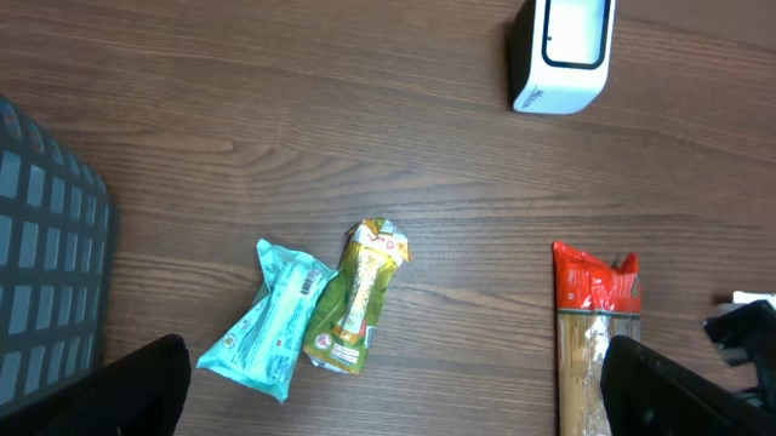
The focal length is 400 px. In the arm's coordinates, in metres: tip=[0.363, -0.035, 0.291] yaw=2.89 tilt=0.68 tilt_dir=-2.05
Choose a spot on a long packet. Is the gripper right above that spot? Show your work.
Long packet: pixel (343, 322)
Where the gripper would land: (332, 315)
Gap right in the image ≈ 0.009 m
Gap up in the image ≈ -0.006 m
Image right, in the arm's axes = (cos(yaw), sin(yaw)) = (cos(2.89), sin(2.89)) = (-0.969, 0.249)
Image up, in the arm's axes = (-sin(yaw), cos(yaw)) = (-0.249, -0.969)
Move = gap right · image right + gap up · image up = 0.009 · (-0.969, 0.249) + (-0.006) · (-0.249, -0.969) = (-0.007, 0.008) m
Target = tip + move = (0.363, -0.035) + (-0.007, 0.008) = (0.356, -0.027) m
Length of the move = √((-0.007)² + 0.008²) = 0.011 m
Lined up (within 0.02 m)? 0.011 < 0.02, so yes
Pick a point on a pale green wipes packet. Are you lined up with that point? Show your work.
Pale green wipes packet: pixel (255, 355)
Where the gripper would land: (332, 315)
Gap right in the image ≈ -0.065 m
Gap up in the image ≈ -0.033 m
Image right, in the arm's axes = (cos(yaw), sin(yaw)) = (cos(2.89), sin(2.89)) = (-0.969, 0.249)
Image up, in the arm's axes = (-sin(yaw), cos(yaw)) = (-0.249, -0.969)
Move = gap right · image right + gap up · image up = -0.065 · (-0.969, 0.249) + (-0.033) · (-0.249, -0.969) = (0.071, 0.016) m
Target = tip + move = (0.363, -0.035) + (0.071, 0.016) = (0.434, -0.019) m
Length of the move = √(0.071² + 0.016²) = 0.073 m
Lined up (within 0.02 m)? 0.073 ≥ 0.02, so no
